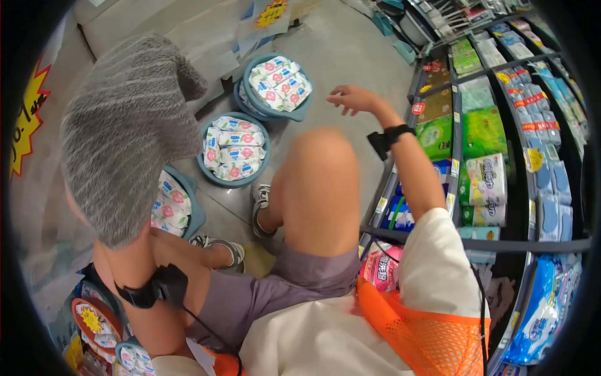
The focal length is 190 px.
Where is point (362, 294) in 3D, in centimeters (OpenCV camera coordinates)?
(13.3, 24.2, 37.1)

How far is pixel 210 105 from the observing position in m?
0.668

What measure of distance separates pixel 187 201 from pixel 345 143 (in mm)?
444

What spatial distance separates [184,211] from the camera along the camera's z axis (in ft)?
1.525

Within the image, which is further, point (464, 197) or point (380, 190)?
point (380, 190)

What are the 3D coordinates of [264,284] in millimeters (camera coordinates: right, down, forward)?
(-92, 233, 417)

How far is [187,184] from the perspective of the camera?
1.561 feet

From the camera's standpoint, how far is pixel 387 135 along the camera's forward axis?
1.222ft

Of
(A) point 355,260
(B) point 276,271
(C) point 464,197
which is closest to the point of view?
(A) point 355,260

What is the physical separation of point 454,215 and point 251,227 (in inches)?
31.59

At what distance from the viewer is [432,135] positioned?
2.981ft

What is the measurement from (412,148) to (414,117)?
106.4 centimetres

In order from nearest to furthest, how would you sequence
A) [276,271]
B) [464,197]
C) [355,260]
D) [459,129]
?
[355,260] → [276,271] → [464,197] → [459,129]

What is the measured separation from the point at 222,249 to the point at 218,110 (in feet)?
1.764

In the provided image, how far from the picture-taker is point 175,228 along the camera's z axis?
0.444 m

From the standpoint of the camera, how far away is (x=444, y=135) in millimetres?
834

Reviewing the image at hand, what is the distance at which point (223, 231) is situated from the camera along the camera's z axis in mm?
666

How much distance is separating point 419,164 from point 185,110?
0.381m

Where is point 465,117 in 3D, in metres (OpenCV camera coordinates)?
(0.949, -0.409, 0.767)

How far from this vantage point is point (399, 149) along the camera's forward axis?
34.7cm

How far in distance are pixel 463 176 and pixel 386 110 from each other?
1.849 ft

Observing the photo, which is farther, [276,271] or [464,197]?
[464,197]
